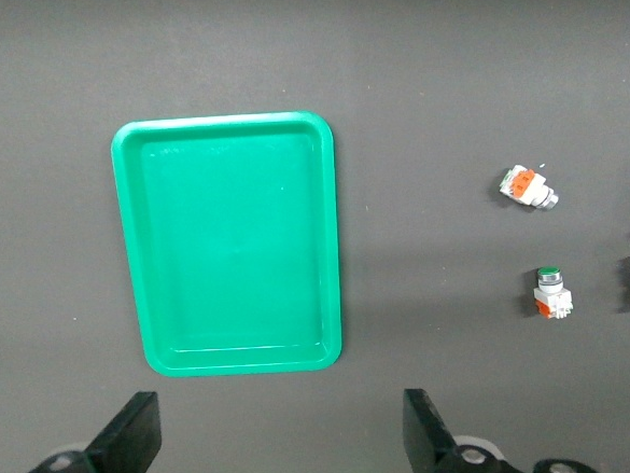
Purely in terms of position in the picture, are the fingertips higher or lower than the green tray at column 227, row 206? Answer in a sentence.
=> In the picture, the fingertips appear lower than the green tray at column 227, row 206.
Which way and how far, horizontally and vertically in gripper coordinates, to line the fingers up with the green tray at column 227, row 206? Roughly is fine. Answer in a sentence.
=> To line the gripper up with the green tray at column 227, row 206 in its own frame, it should move 9 cm to the left and 10 cm up.
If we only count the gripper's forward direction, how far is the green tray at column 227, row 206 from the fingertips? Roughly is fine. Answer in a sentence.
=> The along-axis distance from the fingertips to the green tray at column 227, row 206 works out to 38 cm.
